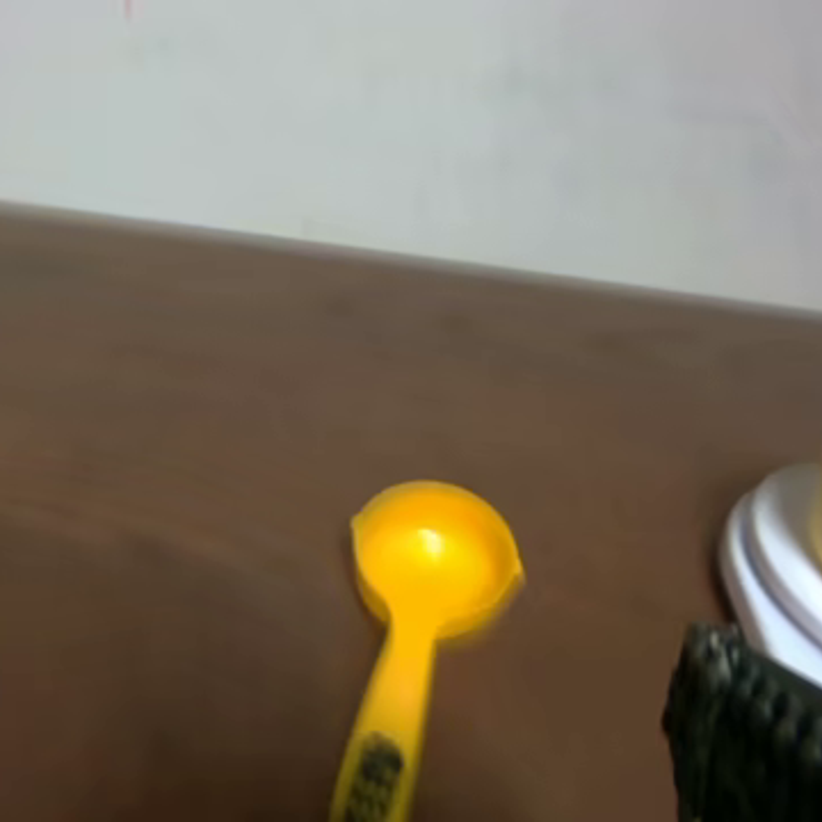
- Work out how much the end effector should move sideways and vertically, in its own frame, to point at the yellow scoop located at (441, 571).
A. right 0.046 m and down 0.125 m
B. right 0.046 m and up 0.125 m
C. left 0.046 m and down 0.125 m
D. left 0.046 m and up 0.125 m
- A
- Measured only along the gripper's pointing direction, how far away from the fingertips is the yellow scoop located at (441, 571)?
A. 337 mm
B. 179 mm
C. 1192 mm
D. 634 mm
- B
